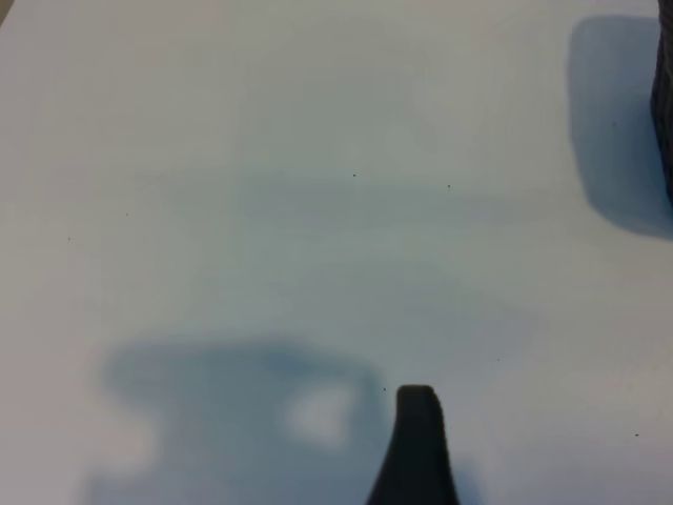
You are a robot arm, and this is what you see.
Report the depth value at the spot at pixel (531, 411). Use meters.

It's about 0.24 meters away.

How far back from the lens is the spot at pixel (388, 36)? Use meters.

It's 0.36 meters away.

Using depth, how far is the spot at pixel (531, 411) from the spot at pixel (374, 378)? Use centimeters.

Just about 7 centimeters.

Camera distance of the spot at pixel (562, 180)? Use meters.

Around 0.30 meters.

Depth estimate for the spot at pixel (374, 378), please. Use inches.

The spot at pixel (374, 378) sits about 10 inches away.

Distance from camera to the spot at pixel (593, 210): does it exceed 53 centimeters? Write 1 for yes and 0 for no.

0

